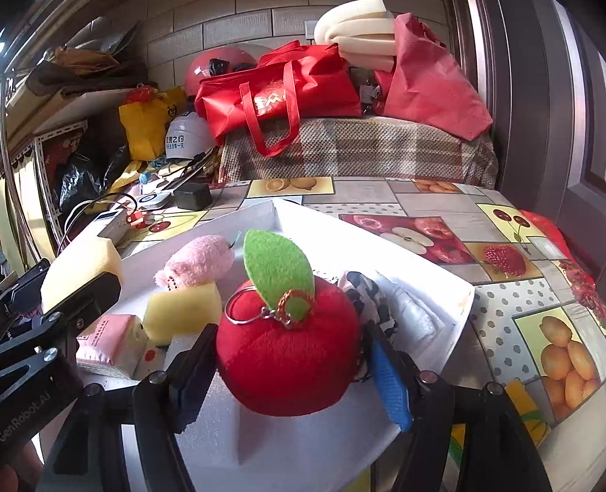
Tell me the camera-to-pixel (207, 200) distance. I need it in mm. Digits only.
415

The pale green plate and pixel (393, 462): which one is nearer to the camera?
Not visible.

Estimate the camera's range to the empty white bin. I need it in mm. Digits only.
Empty white bin not visible.

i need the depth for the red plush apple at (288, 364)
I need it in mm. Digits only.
83

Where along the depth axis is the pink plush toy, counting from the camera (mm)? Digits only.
185

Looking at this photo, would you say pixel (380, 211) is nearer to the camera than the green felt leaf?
No.

